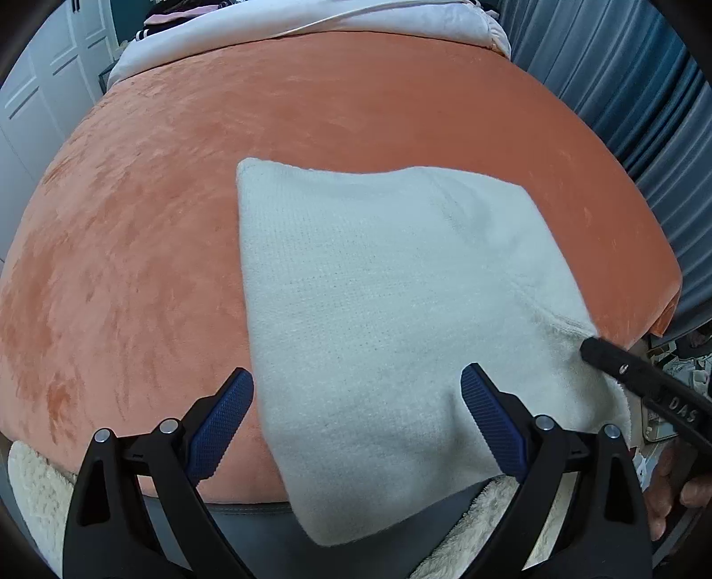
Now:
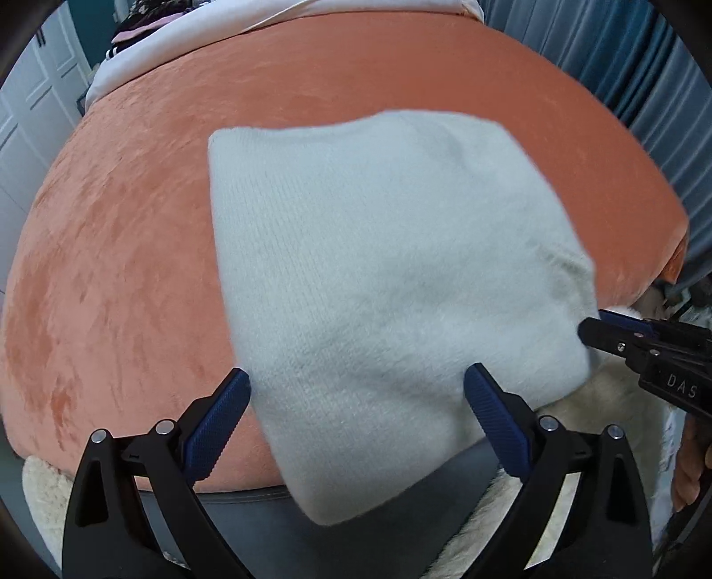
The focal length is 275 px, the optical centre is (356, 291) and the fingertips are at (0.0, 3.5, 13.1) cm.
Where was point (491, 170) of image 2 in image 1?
[507, 236]
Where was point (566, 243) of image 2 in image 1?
[566, 307]
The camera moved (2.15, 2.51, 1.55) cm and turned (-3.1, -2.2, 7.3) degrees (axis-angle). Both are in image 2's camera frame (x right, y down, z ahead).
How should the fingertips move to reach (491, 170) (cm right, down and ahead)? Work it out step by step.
Match in image 1: (507, 236)
Lens distortion: too large to triangulate
Estimated depth ≈ 17.2 cm
Right of the camera ≈ 10.1 cm
Down from the camera ≈ -9.0 cm
From the fingertips = (right, down, depth) − fingertips = (10.1, -9.0, 17.2) − (0.0, 3.5, 13.1) = (10.1, -12.5, 4.1) cm
Is that point where the fingertips would close? no
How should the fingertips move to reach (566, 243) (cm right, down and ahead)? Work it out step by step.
Match in image 1: (566, 307)
Lens distortion: too large to triangulate
Estimated depth ≈ 14.9 cm
Right of the camera ≈ 14.8 cm
Down from the camera ≈ -3.3 cm
From the fingertips = (right, down, depth) − fingertips = (14.8, -3.3, 14.9) − (0.0, 3.5, 13.1) = (14.8, -6.8, 1.8) cm
Is that point where the fingertips would close? no
